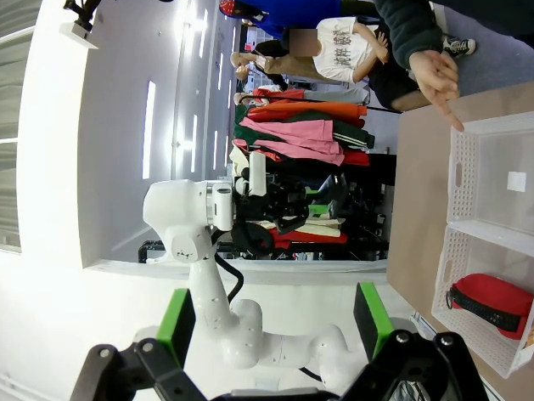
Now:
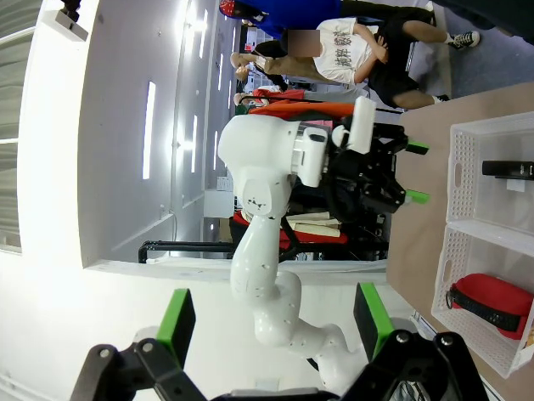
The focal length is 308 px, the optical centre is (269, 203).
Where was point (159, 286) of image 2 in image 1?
[159, 286]
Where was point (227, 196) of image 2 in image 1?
hidden
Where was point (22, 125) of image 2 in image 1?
[21, 125]
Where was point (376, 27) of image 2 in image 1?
[376, 26]
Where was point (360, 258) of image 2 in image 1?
[360, 258]
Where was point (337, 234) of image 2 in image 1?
[337, 234]
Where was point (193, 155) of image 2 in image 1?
[193, 154]
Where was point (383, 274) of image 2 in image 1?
[383, 274]
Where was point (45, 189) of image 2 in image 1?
[45, 189]
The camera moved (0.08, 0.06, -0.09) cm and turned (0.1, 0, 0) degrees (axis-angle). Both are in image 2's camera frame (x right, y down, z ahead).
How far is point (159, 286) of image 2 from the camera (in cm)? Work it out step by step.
Match in image 1: (159, 286)
Lens distortion: too large to triangulate
Depth ≈ 173.4 cm
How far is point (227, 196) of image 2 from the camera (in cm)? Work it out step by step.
Match in image 1: hidden, so can't triangulate
Depth ≈ 509.5 cm
